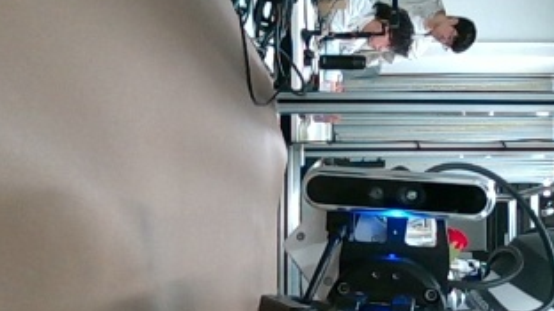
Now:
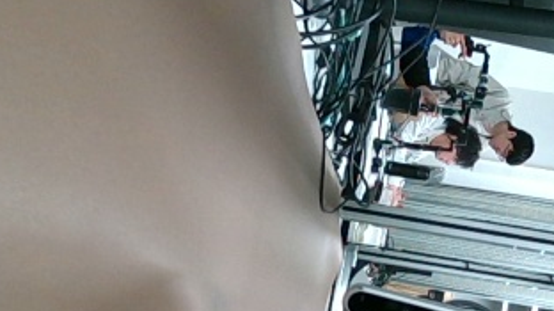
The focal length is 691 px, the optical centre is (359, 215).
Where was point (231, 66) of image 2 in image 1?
out of view
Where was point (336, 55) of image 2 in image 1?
out of view
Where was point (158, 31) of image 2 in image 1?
out of view
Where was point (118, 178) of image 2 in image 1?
out of view
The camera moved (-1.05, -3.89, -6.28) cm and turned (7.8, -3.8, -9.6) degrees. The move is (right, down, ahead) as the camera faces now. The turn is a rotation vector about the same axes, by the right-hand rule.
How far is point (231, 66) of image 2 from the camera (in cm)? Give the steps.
In image 1: out of view, so can't triangulate
Estimated depth ≈ 52.5 cm
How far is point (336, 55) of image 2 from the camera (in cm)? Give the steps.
In image 1: out of view, so can't triangulate
Estimated depth ≈ 95.0 cm
